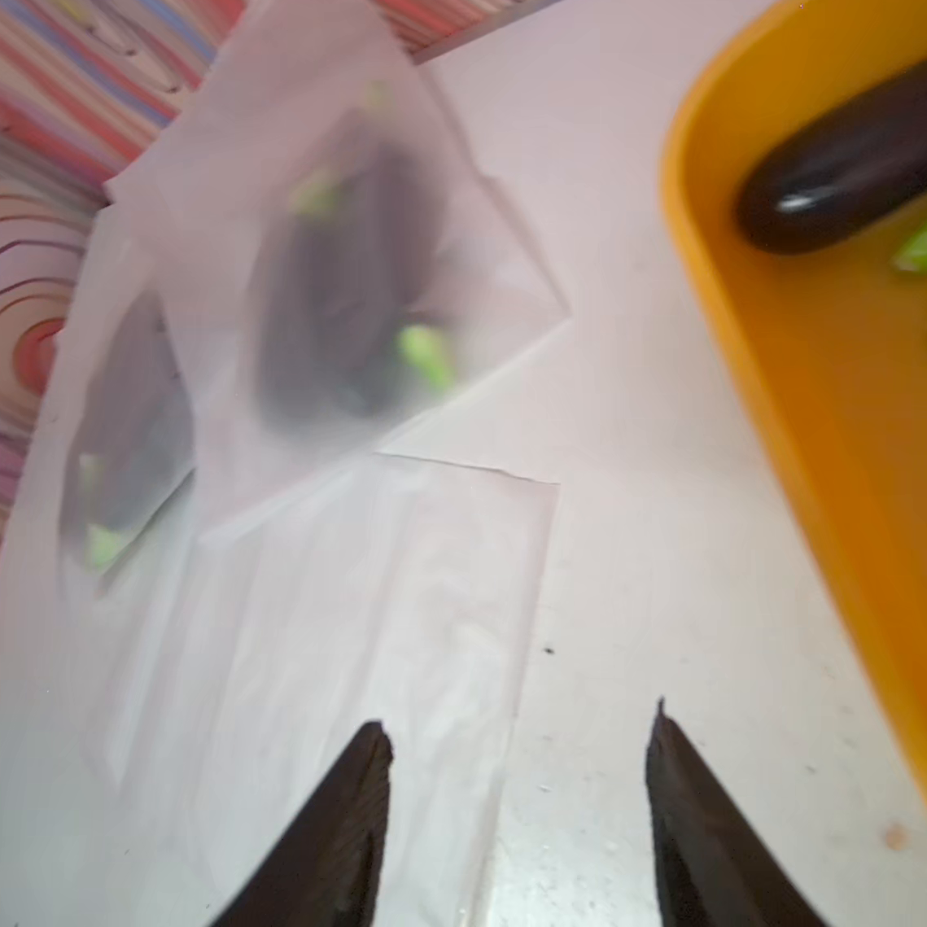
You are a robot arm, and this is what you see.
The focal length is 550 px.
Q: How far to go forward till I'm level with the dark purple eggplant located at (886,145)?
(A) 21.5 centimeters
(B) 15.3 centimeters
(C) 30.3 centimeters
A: B
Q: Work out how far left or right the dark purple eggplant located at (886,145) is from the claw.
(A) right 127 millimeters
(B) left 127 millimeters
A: A
